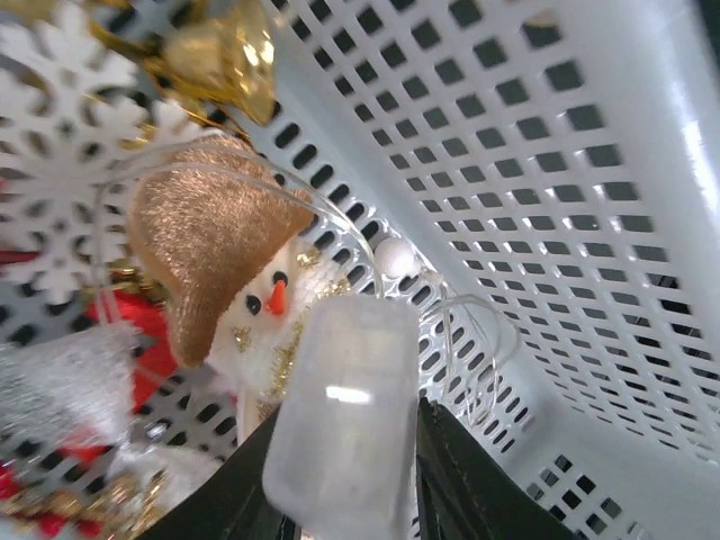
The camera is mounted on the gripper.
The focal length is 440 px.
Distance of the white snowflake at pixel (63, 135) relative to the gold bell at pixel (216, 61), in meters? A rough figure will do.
0.05 meters.
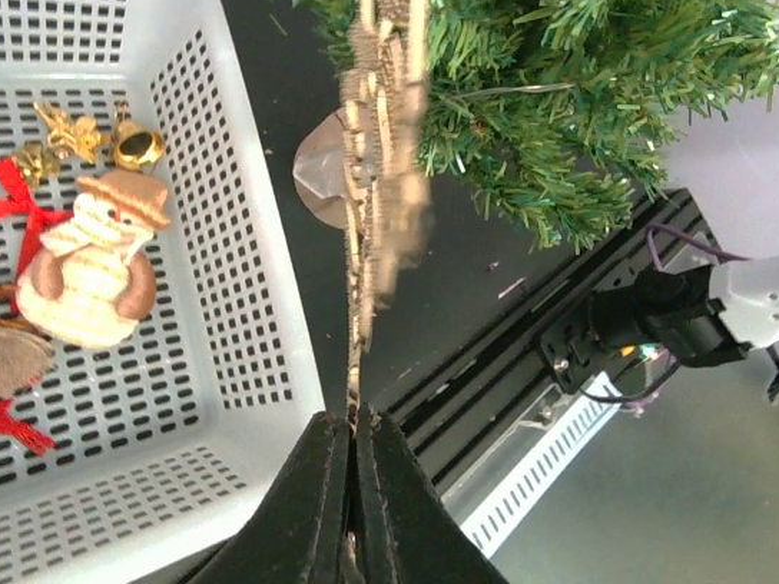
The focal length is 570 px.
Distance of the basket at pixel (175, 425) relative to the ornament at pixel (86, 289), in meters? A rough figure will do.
0.11 meters.
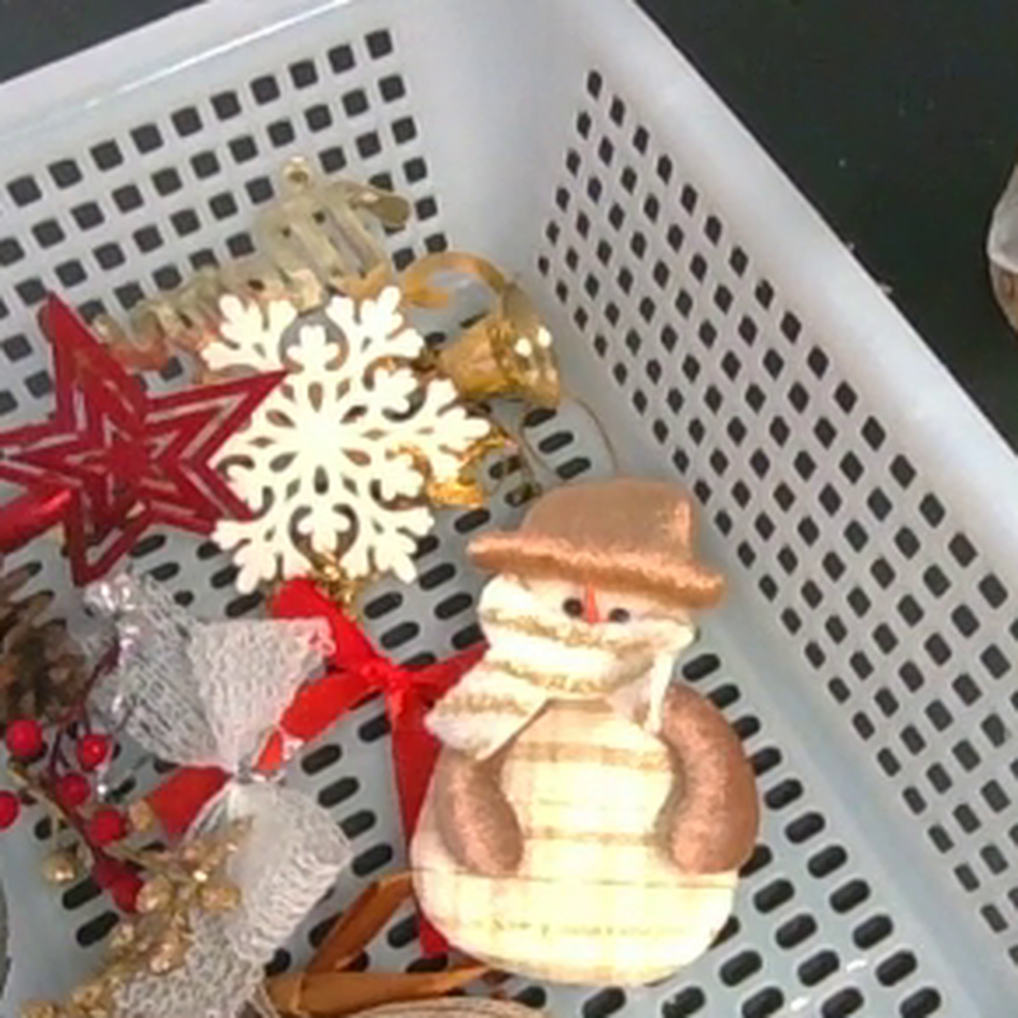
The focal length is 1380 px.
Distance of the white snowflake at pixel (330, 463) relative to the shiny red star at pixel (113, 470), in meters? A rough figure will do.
0.05 meters.
